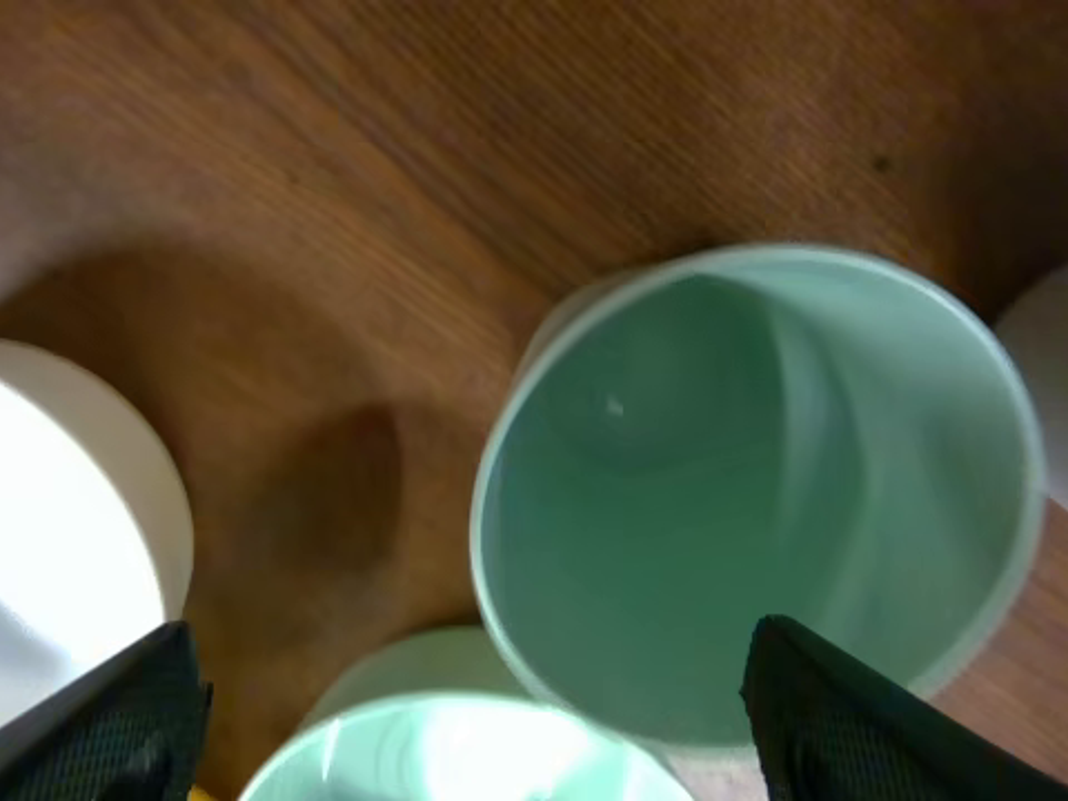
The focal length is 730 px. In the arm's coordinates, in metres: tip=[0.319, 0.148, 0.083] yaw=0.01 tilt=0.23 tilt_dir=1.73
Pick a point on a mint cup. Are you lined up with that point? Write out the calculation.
Mint cup: at (764, 457)
Spot straight below the gripper: (479, 618)
Offset right in the picture ≈ 0.062 m
Offset up in the picture ≈ 0.005 m
Picture right, in the arm's axes = (cos(yaw), sin(yaw)) = (cos(0.01), sin(0.01)) = (1.000, 0.010)
Picture up, in the arm's axes = (-sin(yaw), cos(yaw)) = (-0.010, 1.000)
Move = offset right × picture right + offset up × picture up = 0.062 × (1.000, 0.010) + 0.005 × (-0.010, 1.000) = (0.062, 0.006) m
Target = tip + move = (0.319, 0.148) + (0.062, 0.006) = (0.381, 0.154) m
Distance to move = √(0.062² + 0.006²) = 0.062 m
Lined up (within 0.02 m)? 0.062 ≥ 0.02, so no
